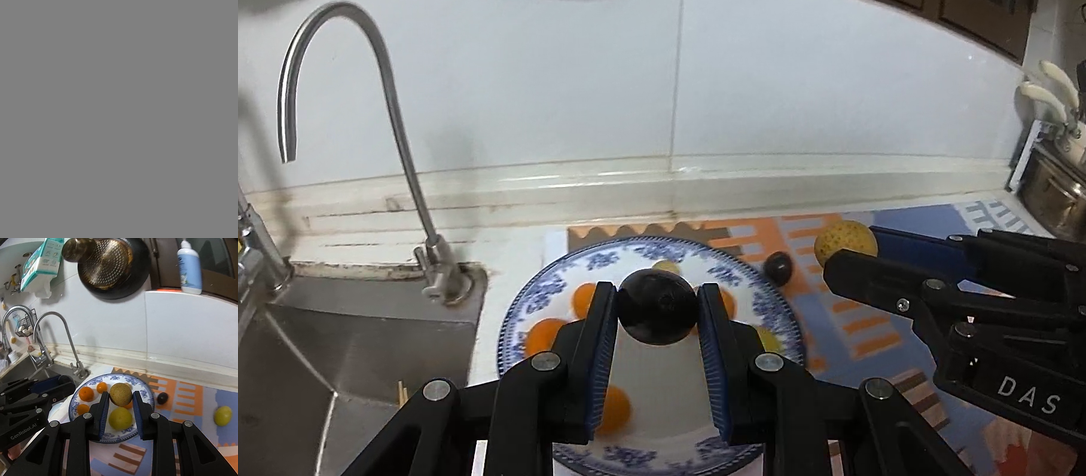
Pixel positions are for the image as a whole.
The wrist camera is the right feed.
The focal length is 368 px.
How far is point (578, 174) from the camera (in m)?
0.36
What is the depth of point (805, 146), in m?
0.39
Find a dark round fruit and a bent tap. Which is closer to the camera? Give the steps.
Dark round fruit: at (658, 312), depth ≈ 11.2 cm
Bent tap: at (395, 104), depth ≈ 19.5 cm
Compare the depths: 11.2 < 19.5
Answer: dark round fruit
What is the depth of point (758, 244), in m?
0.35
